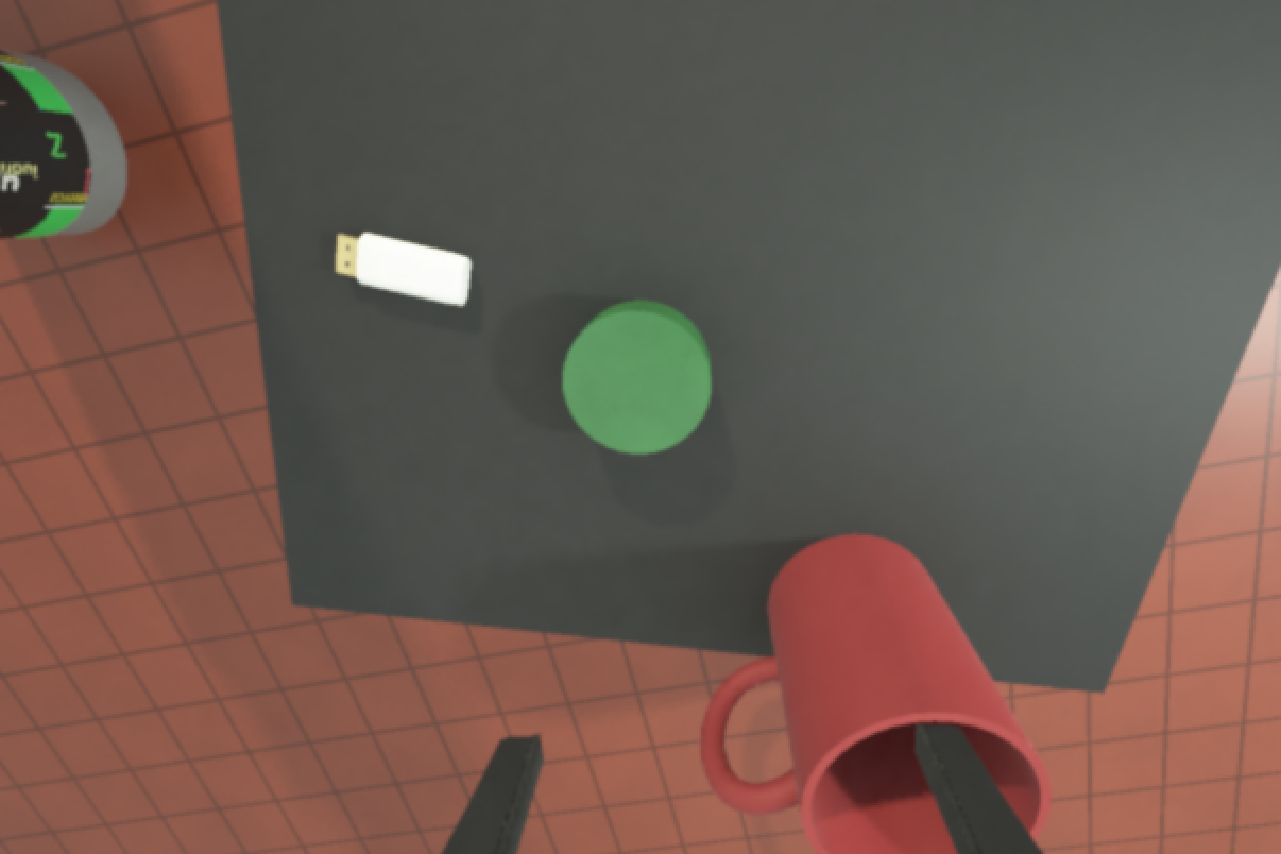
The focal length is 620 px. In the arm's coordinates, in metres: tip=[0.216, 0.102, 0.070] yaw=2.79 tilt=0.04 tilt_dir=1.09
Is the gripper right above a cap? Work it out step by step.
Cap: pixel (638, 377)
Spot straight below the gripper: (710, 425)
Error right in the image ≈ -0.026 m
Error up in the image ≈ 0.029 m
Image right, in the arm's axes = (cos(yaw), sin(yaw)) = (cos(2.79), sin(2.79)) = (-0.939, 0.344)
Image up, in the arm's axes = (-sin(yaw), cos(yaw)) = (-0.344, -0.939)
Move = error right × image right + error up × image up = -0.026 × (-0.939, 0.344) + 0.029 × (-0.344, -0.939) = (0.014, -0.036) m
New position = tip + move = (0.216, 0.102) + (0.014, -0.036) = (0.230, 0.066) m
Length of the move = √(0.014² + (-0.036)²) = 0.039 m
Lined up (within 0.02 m)? 0.039 ≥ 0.02, so no
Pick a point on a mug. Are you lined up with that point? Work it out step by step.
Mug: pixel (863, 680)
Spot straight below the gripper: (710, 425)
Error right in the image ≈ 0.045 m
Error up in the image ≈ -0.059 m
Image right, in the arm's axes = (cos(yaw), sin(yaw)) = (cos(2.79), sin(2.79)) = (-0.939, 0.344)
Image up, in the arm's axes = (-sin(yaw), cos(yaw)) = (-0.344, -0.939)
Move = error right × image right + error up × image up = 0.045 × (-0.939, 0.344) + (-0.059) × (-0.344, -0.939) = (-0.022, 0.071) m
New position = tip + move = (0.216, 0.102) + (-0.022, 0.071) = (0.194, 0.173) m
Length of the move = √((-0.022)² + 0.071²) = 0.074 m
Lined up (within 0.02 m)? 0.074 ≥ 0.02, so no
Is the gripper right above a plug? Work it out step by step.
Plug: pixel (404, 268)
Spot straight below the gripper: (710, 425)
Error right in the image ≈ -0.113 m
Error up in the image ≈ 0.073 m
Image right, in the arm's axes = (cos(yaw), sin(yaw)) = (cos(2.79), sin(2.79)) = (-0.939, 0.344)
Image up, in the arm's axes = (-sin(yaw), cos(yaw)) = (-0.344, -0.939)
Move = error right × image right + error up × image up = -0.113 × (-0.939, 0.344) + 0.073 × (-0.344, -0.939) = (0.081, -0.107) m
New position = tip + move = (0.216, 0.102) + (0.081, -0.107) = (0.297, -0.005) m
Length of the move = √(0.081² + (-0.107)²) = 0.134 m
Lined up (within 0.02 m)? 0.134 ≥ 0.02, so no
